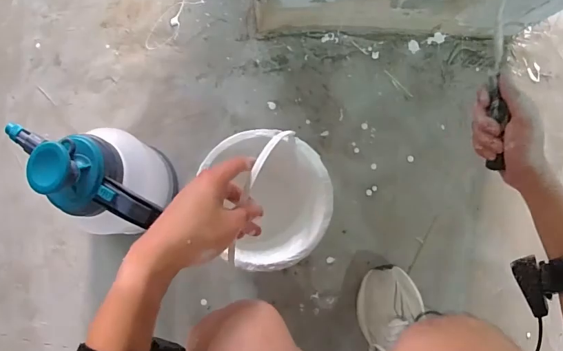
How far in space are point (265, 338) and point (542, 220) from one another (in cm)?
31.1

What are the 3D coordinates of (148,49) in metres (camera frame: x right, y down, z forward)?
(-0.234, -0.220, 0.681)

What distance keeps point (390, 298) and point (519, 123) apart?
356mm

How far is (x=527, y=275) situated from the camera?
398mm

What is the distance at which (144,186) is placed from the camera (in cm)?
51.2

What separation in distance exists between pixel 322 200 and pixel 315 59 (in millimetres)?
279

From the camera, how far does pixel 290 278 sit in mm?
675

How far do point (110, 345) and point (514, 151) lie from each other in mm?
420

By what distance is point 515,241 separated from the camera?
68.9 cm

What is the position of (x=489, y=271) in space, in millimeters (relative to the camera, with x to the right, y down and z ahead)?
(373, 168, 684)

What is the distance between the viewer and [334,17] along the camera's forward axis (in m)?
0.66

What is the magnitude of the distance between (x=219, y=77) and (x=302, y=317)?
1.369 feet

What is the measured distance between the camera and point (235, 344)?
0.36 meters

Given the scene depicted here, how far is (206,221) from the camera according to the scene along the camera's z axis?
357 millimetres

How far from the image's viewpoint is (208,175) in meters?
0.38

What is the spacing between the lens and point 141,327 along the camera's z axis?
299mm

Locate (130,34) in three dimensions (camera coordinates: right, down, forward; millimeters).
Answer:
(-270, -251, 682)
